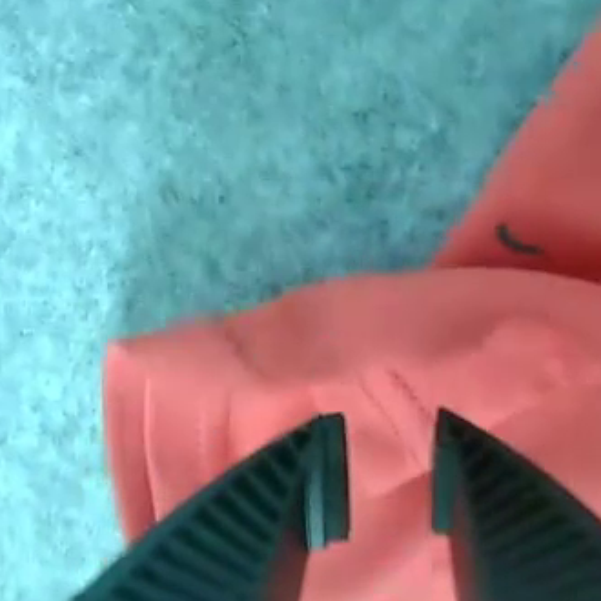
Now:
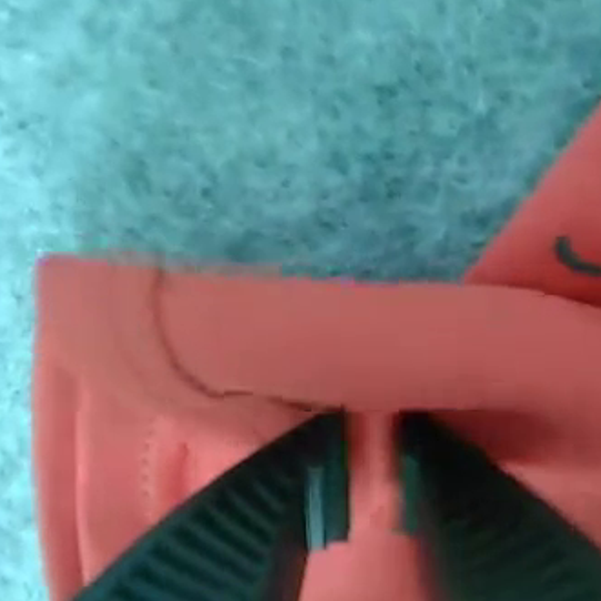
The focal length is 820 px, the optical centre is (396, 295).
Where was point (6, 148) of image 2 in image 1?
[65, 171]
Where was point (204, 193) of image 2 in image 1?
[221, 200]
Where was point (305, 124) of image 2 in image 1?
[298, 144]
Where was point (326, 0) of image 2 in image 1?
[311, 47]
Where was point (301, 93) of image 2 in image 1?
[294, 119]
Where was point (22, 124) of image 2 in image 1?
[78, 151]
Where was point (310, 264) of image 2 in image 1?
[307, 254]
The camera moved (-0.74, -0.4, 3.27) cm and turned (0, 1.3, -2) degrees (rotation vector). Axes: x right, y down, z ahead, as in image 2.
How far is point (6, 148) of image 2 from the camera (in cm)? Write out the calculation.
In image 1: (65, 171)
Lens distortion: small
Without the rotation = (65, 171) rotated by (0, -1.3, 2) degrees = (48, 158)
Parallax in x = 48 - 6 = 42 px
Pixels from centre = 48 - 396 = -348 px
Depth = (focal length * move right - pixels from centre * move ahead) / parallax = (820 * (-0.74) - (-348) * 3.27) / 42 = (-606.8 - (-1137.96)) / 42 = 531.16 / 42 = 12.6 cm
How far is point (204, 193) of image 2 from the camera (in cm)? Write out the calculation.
In image 1: (221, 200)
Lens distortion: small
Without the rotation = (221, 200) rotated by (0, -1.3, 2) degrees = (205, 193)
Parallax in x = 205 - 204 = 1 px, too small to triangulate
Depth ~ 12.7 cm
